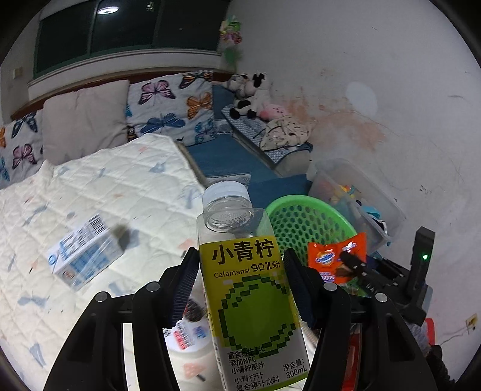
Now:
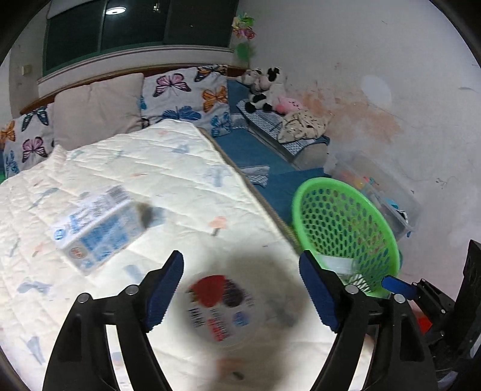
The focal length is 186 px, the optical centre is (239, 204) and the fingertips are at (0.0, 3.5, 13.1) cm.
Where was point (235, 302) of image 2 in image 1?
[196, 317]
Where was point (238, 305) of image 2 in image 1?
[198, 321]
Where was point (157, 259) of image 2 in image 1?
[134, 277]
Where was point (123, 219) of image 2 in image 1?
[103, 246]
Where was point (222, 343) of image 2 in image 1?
[185, 351]
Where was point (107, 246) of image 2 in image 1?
[92, 267]
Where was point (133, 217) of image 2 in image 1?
[112, 243]
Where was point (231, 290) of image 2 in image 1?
[192, 307]
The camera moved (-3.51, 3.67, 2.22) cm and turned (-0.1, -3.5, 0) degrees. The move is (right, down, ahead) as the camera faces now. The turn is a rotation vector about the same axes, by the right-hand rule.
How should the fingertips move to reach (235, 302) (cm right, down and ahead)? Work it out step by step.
In image 1: (196, 317)
Lens distortion: too large to triangulate
Estimated depth: about 16.5 cm
Right of the camera: about -0.4 cm
Down from the camera: about 9.6 cm
Offset = (right, down, depth) - fingertips = (-0.4, 9.6, 16.5) - (0.0, 3.5, 13.1) = (-0.4, 6.1, 3.4) cm
If I closed now, would that point be between the fingertips? no
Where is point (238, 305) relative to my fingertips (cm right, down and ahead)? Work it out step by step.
In image 1: (198, 321)
Lens distortion: too large to triangulate
Estimated depth: about 16.2 cm
Right of the camera: about -0.1 cm
Down from the camera: about 9.9 cm
Offset = (right, down, depth) - fingertips = (-0.1, 9.9, 16.2) - (0.0, 3.5, 13.1) = (-0.1, 6.4, 3.1) cm
If I closed now, would that point be between the fingertips? no
